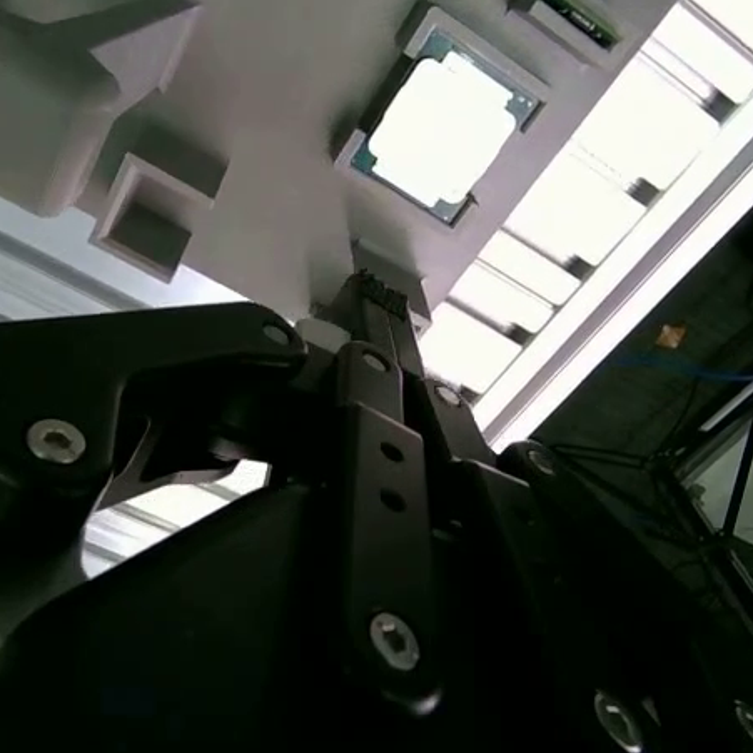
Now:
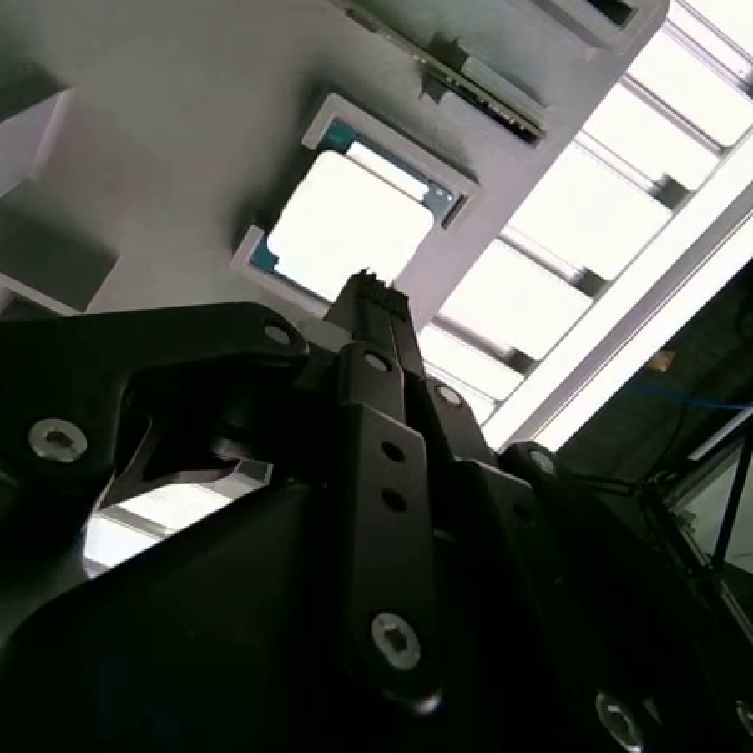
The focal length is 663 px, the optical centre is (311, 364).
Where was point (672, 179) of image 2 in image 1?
[720, 93]
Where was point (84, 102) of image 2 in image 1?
[212, 21]
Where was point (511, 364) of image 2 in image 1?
[570, 271]
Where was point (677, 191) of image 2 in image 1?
[725, 104]
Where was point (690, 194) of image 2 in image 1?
[736, 108]
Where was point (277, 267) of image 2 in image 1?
[375, 169]
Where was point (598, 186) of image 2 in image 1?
[655, 99]
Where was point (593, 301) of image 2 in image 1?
[646, 209]
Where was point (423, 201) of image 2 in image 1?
[506, 107]
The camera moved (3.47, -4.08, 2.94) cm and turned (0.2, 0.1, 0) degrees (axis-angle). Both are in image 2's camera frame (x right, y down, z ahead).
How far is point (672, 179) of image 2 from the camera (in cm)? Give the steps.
In image 1: (720, 93)
Lens distortion: small
Corrected for the turn = (720, 93) rotated by (-0.2, -0.1, 0) degrees = (718, 96)
Disparity in y = 96 - 179 = -83 px
Pixels from centre = 96 - 364 = -268 px
Depth = (focal length · move down - pixels from centre · move ahead) / disparity = (663 · (-4.08) - (-268) · 2.94) / (-83) = (-2705.04 - (-787.92)) / (-83) = -1917.12 / (-83) = 23.1 cm
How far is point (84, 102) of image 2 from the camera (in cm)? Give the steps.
In image 1: (212, 21)
Lens distortion: small
Corrected for the turn = (212, 21) rotated by (-0.2, -0.1, 0) degrees = (211, 24)
Disparity in x = 211 - 84 = 127 px
Pixels from centre = 211 - 311 = -100 px
Depth = (focal length · move right - pixels from centre · move ahead) / disparity = (663 · 3.47 - (-100) · 2.94) / 127 = (2300.61 - (-294)) / 127 = 2594.61 / 127 = 20.4 cm
